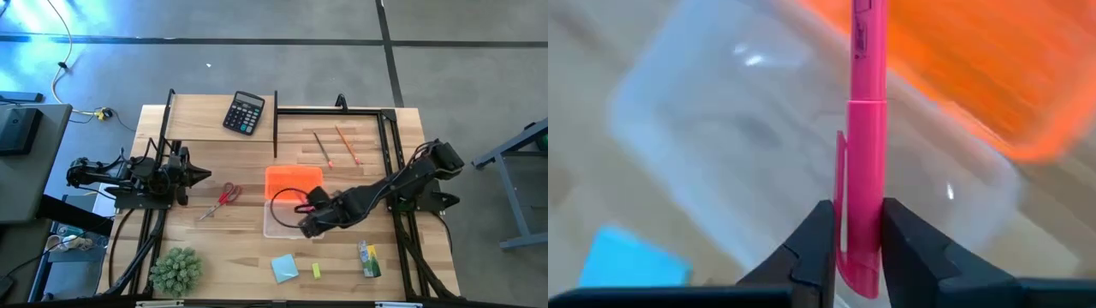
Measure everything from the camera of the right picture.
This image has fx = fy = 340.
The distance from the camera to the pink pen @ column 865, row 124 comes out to 9.9 cm.
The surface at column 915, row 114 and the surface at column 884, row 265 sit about 13.8 cm from each other.
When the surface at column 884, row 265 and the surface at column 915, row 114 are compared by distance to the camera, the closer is the surface at column 884, row 265.
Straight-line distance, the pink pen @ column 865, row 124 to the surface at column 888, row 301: 15.0 cm.
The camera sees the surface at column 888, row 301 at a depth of 20.8 cm.
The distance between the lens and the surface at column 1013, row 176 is 19.9 cm.
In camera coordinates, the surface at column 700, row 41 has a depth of 23.6 cm.
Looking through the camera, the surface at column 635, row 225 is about 23.8 cm away.
